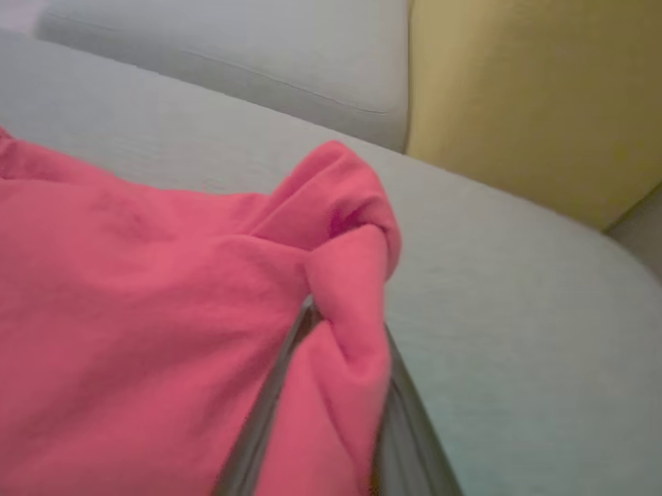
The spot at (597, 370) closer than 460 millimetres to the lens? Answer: Yes
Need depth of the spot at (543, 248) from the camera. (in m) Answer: 0.314 metres
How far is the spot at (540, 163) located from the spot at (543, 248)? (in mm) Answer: 165 millimetres
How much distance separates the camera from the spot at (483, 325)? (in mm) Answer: 211 millimetres
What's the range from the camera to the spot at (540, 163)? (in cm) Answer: 42.4 centimetres
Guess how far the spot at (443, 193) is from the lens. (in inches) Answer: 12.9 inches
